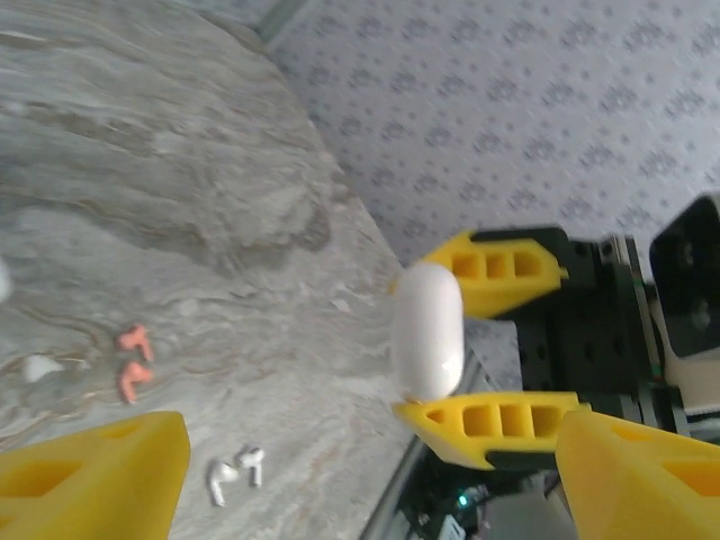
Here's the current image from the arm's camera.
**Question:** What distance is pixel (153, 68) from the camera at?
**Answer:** I'd say 53.9 centimetres.

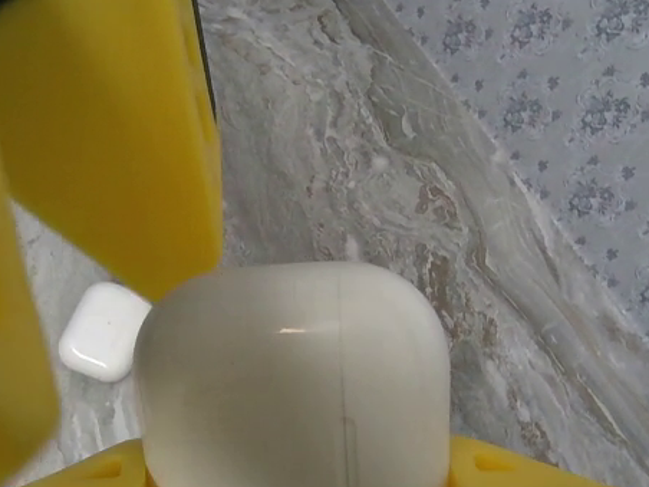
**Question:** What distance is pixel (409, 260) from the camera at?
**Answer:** I'd say 48.7 centimetres.

